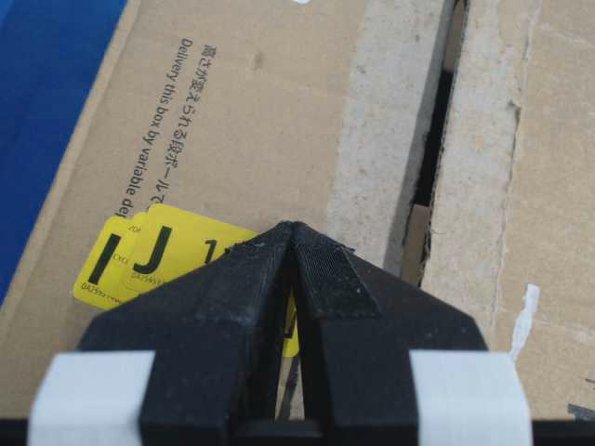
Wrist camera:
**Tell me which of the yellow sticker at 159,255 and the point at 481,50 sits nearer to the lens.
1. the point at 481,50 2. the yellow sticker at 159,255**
2

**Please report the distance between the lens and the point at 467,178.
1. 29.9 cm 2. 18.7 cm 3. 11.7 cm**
2

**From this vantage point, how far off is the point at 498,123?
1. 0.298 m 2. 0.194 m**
2

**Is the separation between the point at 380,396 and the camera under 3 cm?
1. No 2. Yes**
1

